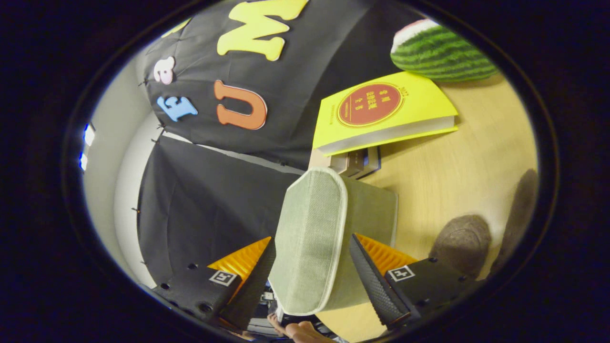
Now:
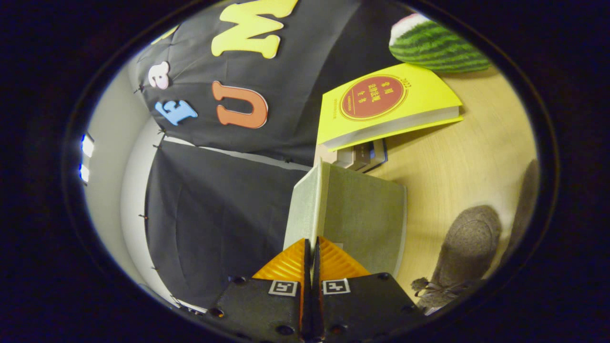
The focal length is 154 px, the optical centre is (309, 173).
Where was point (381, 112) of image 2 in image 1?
[377, 120]
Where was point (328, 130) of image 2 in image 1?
[324, 135]
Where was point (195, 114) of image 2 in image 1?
[195, 112]
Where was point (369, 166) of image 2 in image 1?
[362, 172]
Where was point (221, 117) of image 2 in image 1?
[220, 117]
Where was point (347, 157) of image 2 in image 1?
[340, 163]
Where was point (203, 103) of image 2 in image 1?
[204, 101]
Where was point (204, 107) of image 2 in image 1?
[204, 105]
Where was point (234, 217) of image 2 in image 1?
[226, 217]
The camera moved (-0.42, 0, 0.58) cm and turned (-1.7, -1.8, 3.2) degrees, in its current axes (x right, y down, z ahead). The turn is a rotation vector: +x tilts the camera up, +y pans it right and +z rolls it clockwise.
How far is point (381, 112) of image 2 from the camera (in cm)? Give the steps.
Same point in image 1: (377, 120)
Lens distortion: too large to triangulate
Depth by eye ≈ 20.9 cm
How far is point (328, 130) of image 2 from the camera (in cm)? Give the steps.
Same point in image 1: (324, 135)
Lens distortion: too large to triangulate
Depth by eye ≈ 28.1 cm
